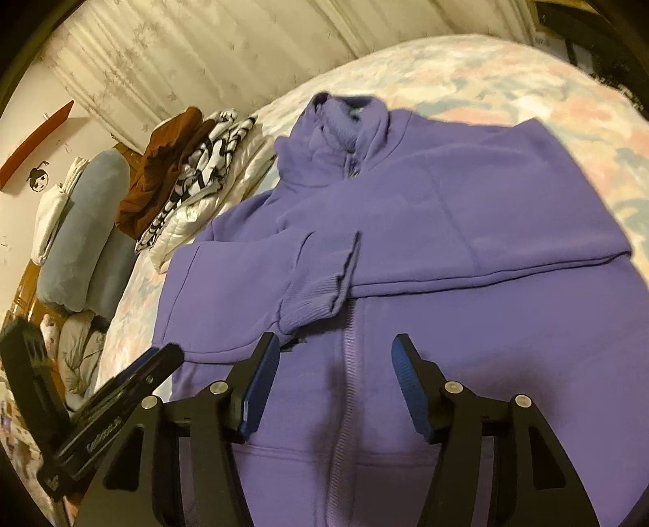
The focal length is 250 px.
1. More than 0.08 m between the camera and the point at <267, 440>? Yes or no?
Yes
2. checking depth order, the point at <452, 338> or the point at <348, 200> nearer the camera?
point at <452, 338>
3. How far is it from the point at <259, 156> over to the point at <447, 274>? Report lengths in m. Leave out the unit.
0.455
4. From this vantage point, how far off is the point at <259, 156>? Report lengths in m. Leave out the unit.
0.471
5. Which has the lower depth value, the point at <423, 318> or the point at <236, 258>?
point at <423, 318>
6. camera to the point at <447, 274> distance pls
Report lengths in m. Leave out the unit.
0.171
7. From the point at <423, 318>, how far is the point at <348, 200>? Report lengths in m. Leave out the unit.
0.145
